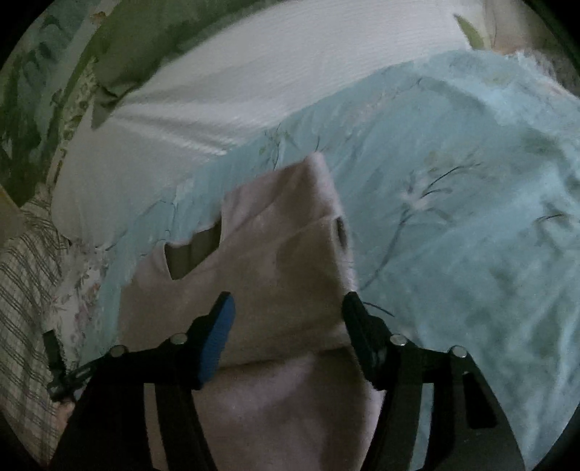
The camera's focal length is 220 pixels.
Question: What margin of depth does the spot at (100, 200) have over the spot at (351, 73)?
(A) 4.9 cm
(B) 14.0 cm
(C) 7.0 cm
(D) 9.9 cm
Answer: B

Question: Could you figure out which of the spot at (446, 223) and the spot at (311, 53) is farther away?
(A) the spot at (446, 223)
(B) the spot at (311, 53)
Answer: B

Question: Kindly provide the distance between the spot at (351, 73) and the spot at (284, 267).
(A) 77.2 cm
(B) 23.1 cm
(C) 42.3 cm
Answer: C

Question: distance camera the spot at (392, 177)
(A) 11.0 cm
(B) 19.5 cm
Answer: B

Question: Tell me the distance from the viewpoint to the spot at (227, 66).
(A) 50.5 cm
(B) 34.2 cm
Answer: B

